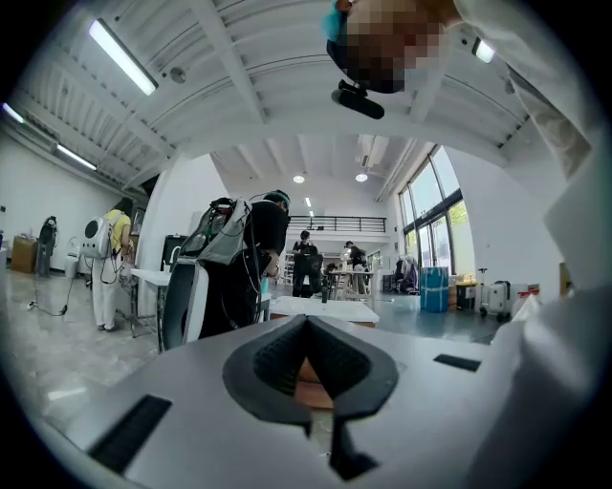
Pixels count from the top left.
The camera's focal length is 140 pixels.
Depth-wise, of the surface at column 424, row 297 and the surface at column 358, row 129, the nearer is the surface at column 358, row 129.
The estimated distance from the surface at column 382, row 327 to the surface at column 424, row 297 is 4.7 feet.
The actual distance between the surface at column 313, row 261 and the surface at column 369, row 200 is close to 17.1 feet.
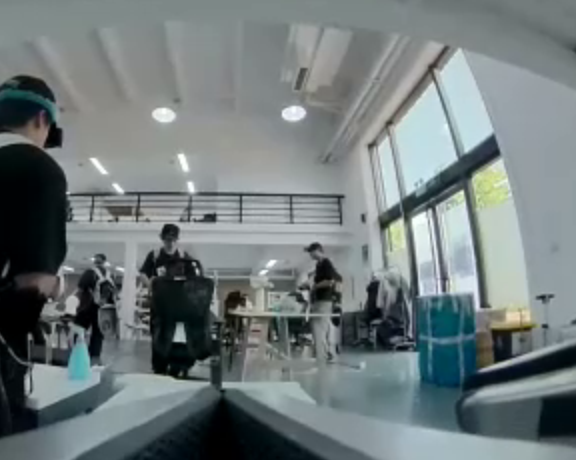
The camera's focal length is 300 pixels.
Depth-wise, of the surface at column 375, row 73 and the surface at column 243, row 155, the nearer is the surface at column 375, row 73.
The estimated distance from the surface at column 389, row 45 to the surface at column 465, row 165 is 7.5 feet.
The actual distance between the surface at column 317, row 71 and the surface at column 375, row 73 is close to 3.6 feet.
